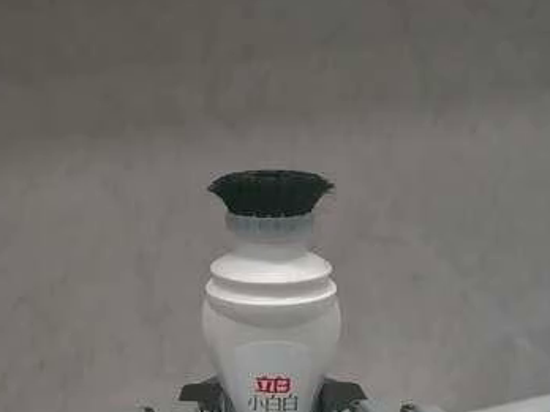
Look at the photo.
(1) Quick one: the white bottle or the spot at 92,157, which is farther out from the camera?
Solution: spot at 92,157
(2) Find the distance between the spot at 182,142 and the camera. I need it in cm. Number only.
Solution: 42
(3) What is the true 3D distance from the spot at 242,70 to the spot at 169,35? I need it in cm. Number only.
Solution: 5
